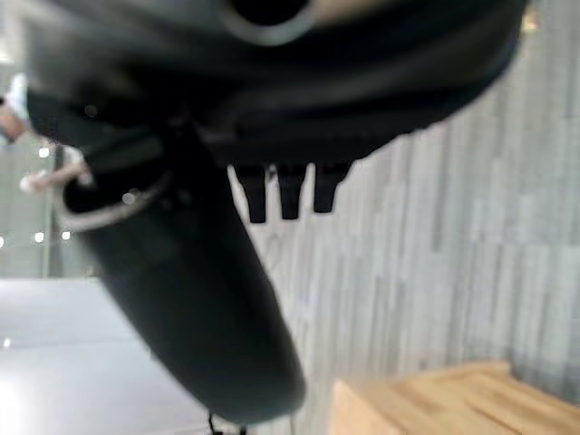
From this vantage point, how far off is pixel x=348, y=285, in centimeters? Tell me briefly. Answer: The range from the camera to pixel x=348, y=285 is 134.3 centimeters.
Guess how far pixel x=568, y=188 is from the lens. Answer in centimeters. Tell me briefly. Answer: The camera is separated from pixel x=568, y=188 by 60.2 centimeters.
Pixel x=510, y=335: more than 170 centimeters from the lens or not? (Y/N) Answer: N
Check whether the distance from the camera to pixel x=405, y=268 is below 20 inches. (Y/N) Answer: N
